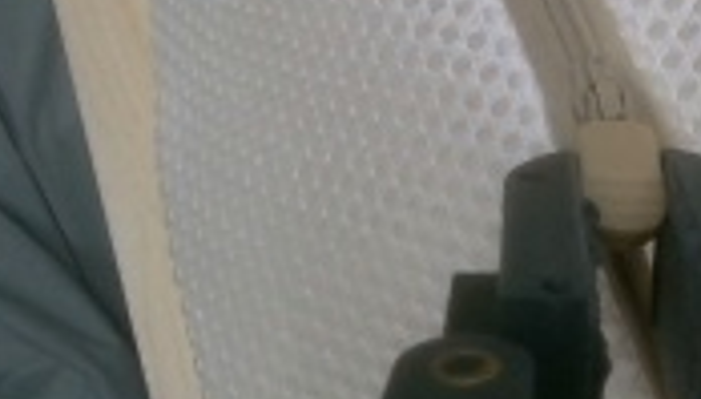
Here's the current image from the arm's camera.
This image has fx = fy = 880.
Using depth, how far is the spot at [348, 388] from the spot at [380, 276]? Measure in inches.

0.7 inches

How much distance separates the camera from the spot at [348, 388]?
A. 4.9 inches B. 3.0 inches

A

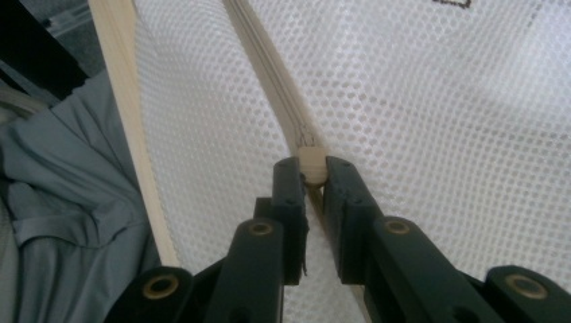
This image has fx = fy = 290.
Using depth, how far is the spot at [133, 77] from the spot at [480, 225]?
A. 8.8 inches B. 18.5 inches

A

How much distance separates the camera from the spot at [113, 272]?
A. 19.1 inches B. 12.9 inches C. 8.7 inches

C

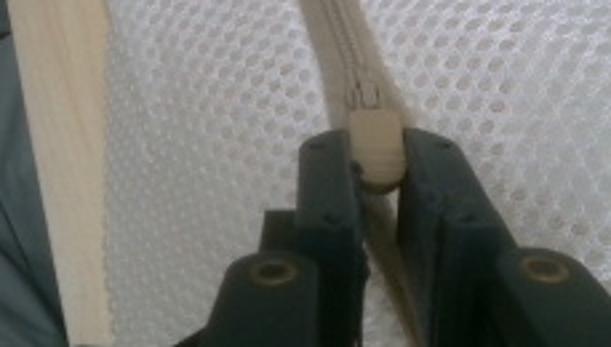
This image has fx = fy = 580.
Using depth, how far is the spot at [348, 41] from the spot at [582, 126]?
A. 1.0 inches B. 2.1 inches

B

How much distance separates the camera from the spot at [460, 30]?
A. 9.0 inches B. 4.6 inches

B

